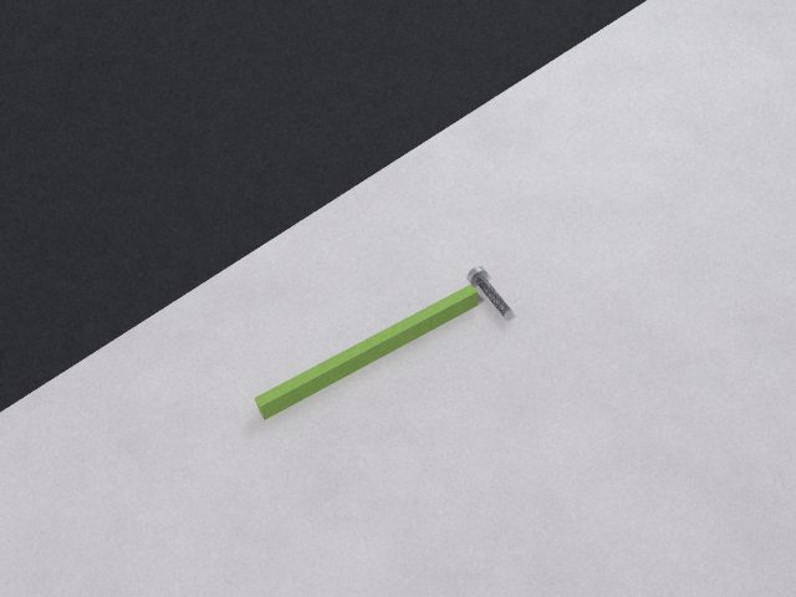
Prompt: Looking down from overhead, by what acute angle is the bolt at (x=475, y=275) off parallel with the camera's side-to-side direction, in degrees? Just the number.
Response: 63

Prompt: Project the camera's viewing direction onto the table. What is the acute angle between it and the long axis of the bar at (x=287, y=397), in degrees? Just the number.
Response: 62

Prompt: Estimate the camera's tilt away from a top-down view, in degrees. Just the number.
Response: 42

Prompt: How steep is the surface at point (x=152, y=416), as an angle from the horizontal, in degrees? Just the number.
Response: 0

